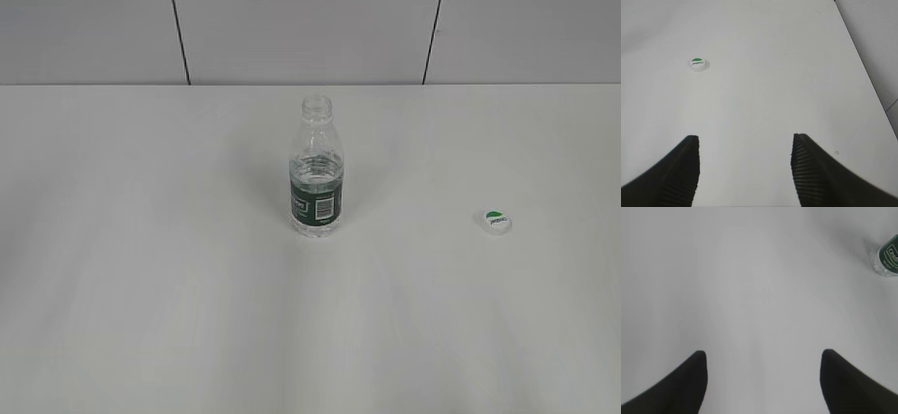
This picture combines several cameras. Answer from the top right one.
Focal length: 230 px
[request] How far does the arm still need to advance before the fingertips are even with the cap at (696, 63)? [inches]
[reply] 15.4 inches
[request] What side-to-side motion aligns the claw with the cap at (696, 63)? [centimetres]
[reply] left 10.1 centimetres
